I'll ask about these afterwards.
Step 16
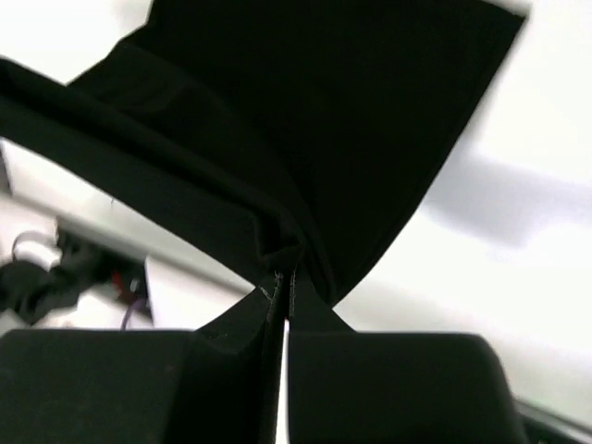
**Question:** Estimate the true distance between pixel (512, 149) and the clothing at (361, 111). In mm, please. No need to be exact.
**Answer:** About 123 millimeters.

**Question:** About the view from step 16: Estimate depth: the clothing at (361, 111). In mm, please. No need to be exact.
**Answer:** Depth: 300 millimeters.

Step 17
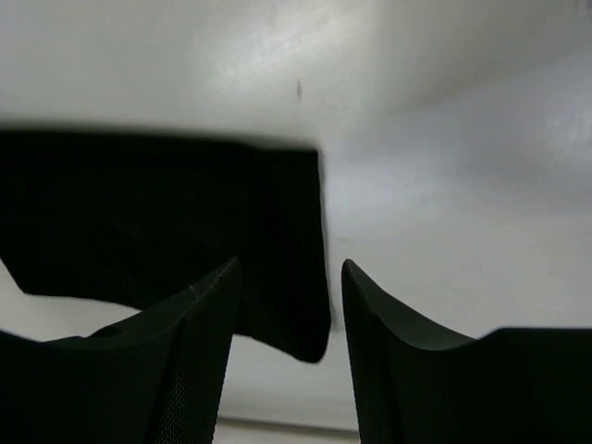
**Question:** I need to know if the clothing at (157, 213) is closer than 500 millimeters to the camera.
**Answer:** yes

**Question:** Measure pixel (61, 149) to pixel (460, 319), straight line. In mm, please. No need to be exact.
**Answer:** Around 290 millimeters, point to point.

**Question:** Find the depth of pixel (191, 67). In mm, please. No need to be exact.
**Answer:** I'd estimate 191 millimeters.

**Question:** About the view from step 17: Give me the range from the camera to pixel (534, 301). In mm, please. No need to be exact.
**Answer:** 213 millimeters.

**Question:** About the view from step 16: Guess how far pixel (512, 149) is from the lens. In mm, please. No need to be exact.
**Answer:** Roughly 283 millimeters.

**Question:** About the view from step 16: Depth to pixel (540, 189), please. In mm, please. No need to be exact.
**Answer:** Roughly 284 millimeters.

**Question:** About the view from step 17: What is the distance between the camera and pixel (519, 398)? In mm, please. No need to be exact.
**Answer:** 32 millimeters, roughly.

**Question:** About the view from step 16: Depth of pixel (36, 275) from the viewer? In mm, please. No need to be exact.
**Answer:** The depth is 463 millimeters.

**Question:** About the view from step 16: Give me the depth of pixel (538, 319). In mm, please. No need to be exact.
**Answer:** 320 millimeters, roughly.

